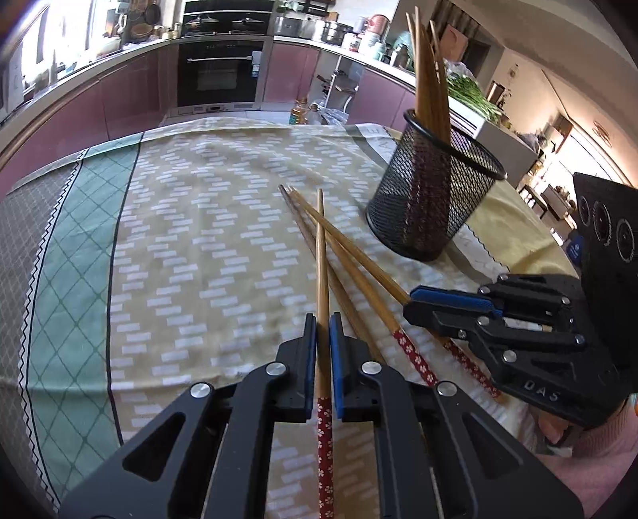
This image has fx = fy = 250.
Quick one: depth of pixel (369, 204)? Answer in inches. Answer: 8.2 inches
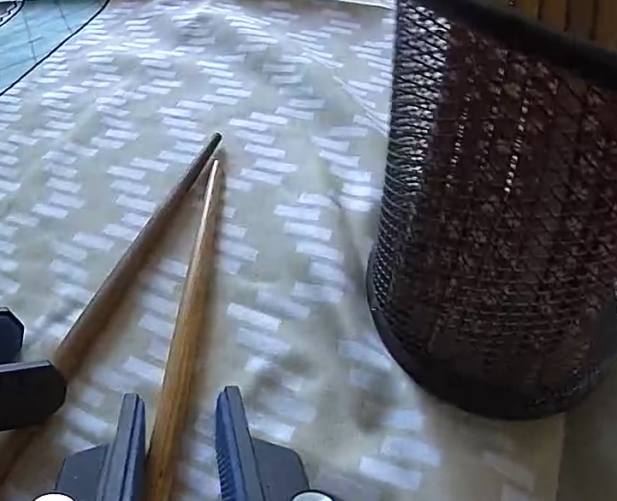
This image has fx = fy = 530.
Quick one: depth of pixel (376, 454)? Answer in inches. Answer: 4.6 inches
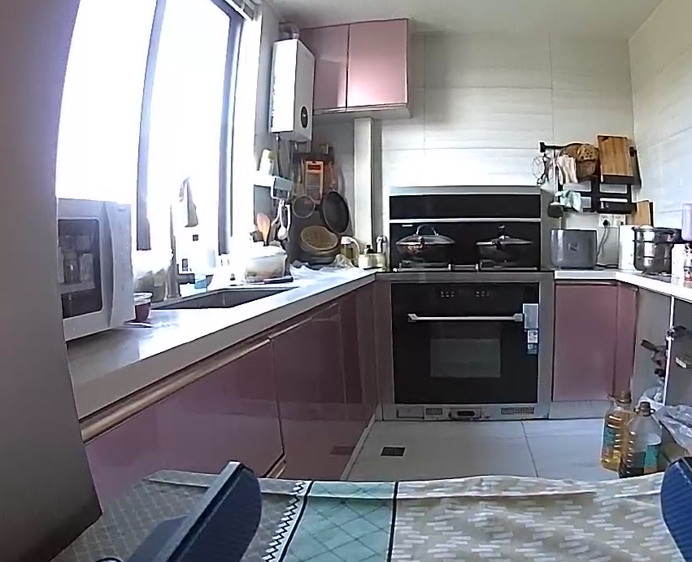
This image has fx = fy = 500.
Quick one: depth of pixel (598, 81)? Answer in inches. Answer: 105.4 inches
